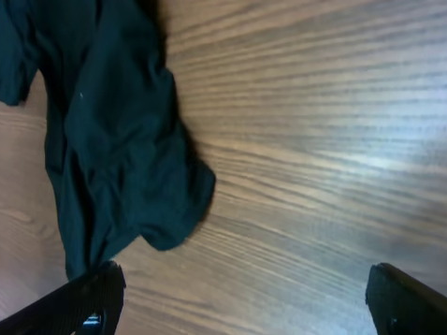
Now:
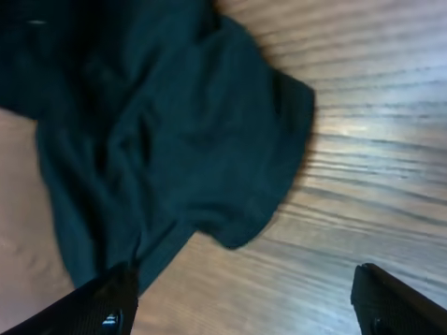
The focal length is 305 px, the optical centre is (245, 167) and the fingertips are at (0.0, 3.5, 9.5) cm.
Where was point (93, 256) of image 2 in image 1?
[83, 238]
